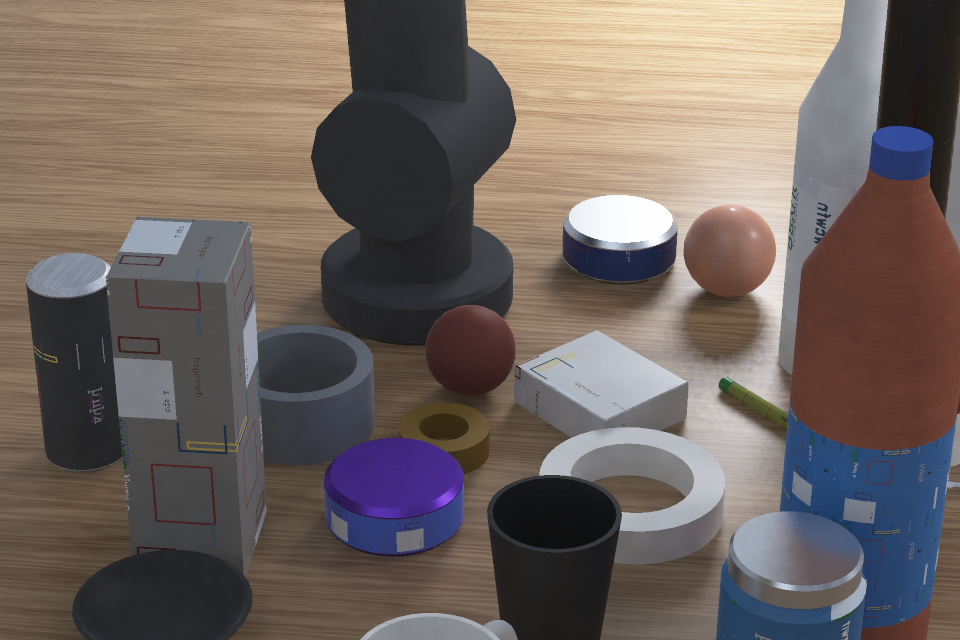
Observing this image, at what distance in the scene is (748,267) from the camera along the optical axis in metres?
1.53

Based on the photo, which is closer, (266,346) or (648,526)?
(648,526)

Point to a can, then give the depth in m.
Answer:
(74, 361), 1.321 m

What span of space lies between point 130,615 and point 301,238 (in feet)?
1.56

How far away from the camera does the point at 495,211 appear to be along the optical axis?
1686 mm

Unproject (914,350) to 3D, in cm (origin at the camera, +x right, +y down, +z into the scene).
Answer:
(21.8, 1.5, 108.3)

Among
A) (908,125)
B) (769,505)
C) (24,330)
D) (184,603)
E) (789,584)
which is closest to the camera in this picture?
(789,584)

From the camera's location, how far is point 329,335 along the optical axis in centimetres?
142.3

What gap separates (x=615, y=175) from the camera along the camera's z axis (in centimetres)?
174.3

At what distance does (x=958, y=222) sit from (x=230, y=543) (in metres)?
0.47

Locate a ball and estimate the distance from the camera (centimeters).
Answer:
[470,350], 141.1 centimeters

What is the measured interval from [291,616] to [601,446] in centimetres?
23.5

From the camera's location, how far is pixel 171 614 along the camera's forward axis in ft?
4.05

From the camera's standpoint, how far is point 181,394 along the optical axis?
3.956 ft

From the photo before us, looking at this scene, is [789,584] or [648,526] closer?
[789,584]

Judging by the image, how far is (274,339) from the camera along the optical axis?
1.42 meters

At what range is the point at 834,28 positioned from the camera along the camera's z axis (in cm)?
201.7

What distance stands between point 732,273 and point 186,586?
48.6 centimetres

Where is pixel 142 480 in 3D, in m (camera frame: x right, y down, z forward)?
(-0.194, 0.092, 1.238)
